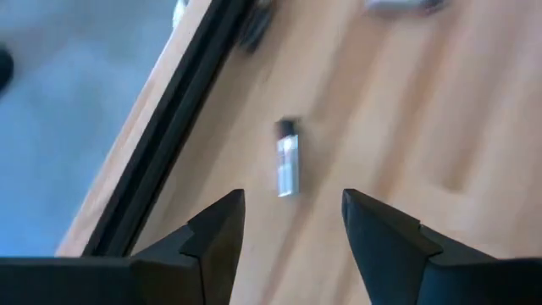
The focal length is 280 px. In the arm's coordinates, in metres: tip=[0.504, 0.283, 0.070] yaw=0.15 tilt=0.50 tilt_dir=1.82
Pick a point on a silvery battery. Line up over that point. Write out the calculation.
Silvery battery: at (288, 166)
Where the gripper would land: (294, 200)
Offset right in the image: about -0.004 m
Offset up in the image: about 0.022 m
Image right, in the arm's axes = (cos(yaw), sin(yaw)) = (cos(0.15), sin(0.15)) = (0.989, 0.149)
Image up, in the arm's axes = (-sin(yaw), cos(yaw)) = (-0.149, 0.989)
Move = offset right * image right + offset up * image up = -0.004 * (0.989, 0.149) + 0.022 * (-0.149, 0.989) = (-0.007, 0.021) m
Target = tip + move = (0.504, 0.283) + (-0.007, 0.021) = (0.497, 0.304) m
Length of the move = sqrt((-0.007)^2 + 0.021^2) = 0.022 m
Lined up already (within 0.02 m)? 0.022 >= 0.02, so no
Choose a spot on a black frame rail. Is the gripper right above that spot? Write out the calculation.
Black frame rail: at (182, 127)
Where the gripper would land: (294, 200)
Offset right in the image: about -0.070 m
Offset up in the image: about 0.045 m
Image right, in the arm's axes = (cos(yaw), sin(yaw)) = (cos(0.15), sin(0.15)) = (0.989, 0.149)
Image up, in the arm's axes = (-sin(yaw), cos(yaw)) = (-0.149, 0.989)
Move = offset right * image right + offset up * image up = -0.070 * (0.989, 0.149) + 0.045 * (-0.149, 0.989) = (-0.076, 0.034) m
Target = tip + move = (0.504, 0.283) + (-0.076, 0.034) = (0.428, 0.317) m
Length of the move = sqrt((-0.076)^2 + 0.034^2) = 0.083 m
Lined up (within 0.02 m)? 0.083 >= 0.02, so no
